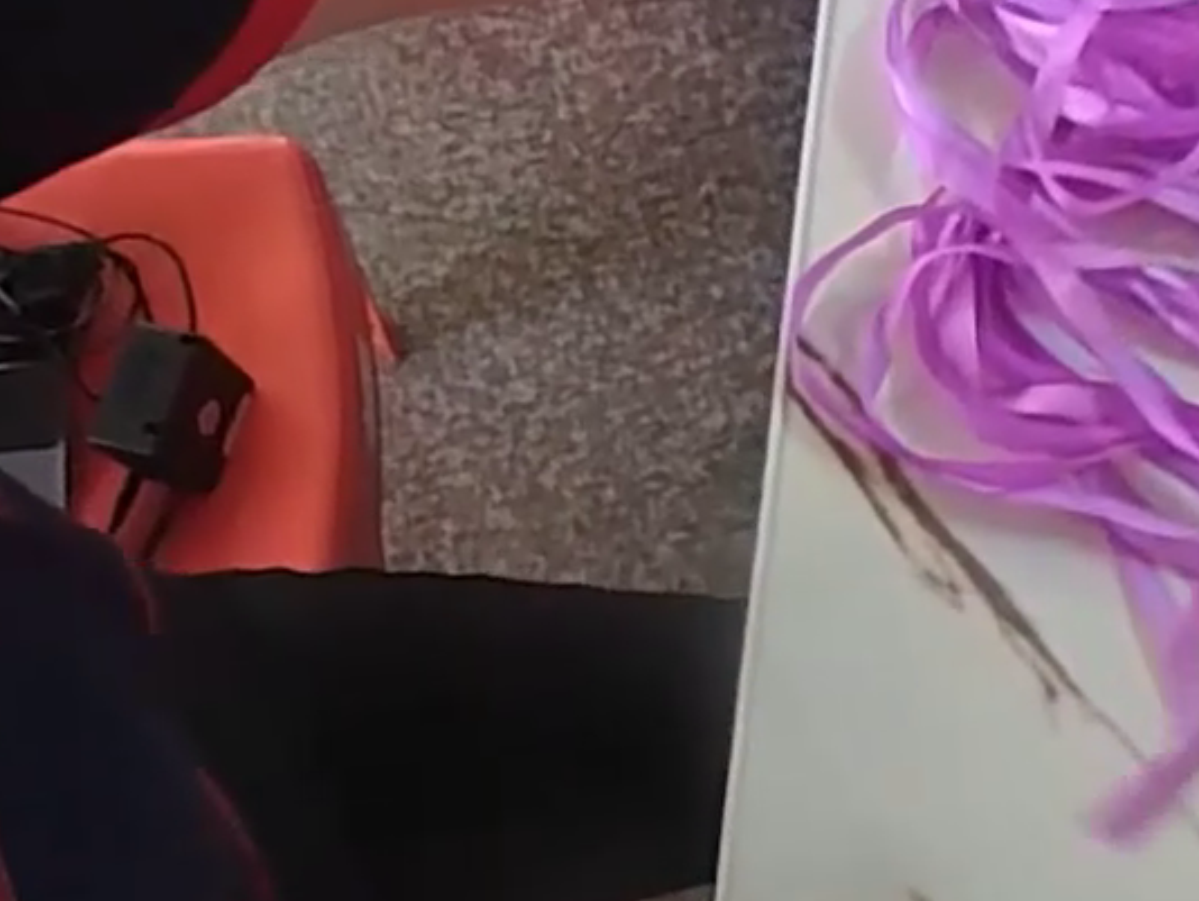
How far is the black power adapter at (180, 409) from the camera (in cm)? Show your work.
Edge pixels: (197, 334), (144, 479)
Actual size ≈ 8.8 cm
Apparent size = sqrt((197 - 144)^2 + (479 - 334)^2) = 154 px
Focal length ≈ 1430 px
Depth = focal length * actual size / apparent size = 1430 * 8.8 / 154 = 81.7 cm
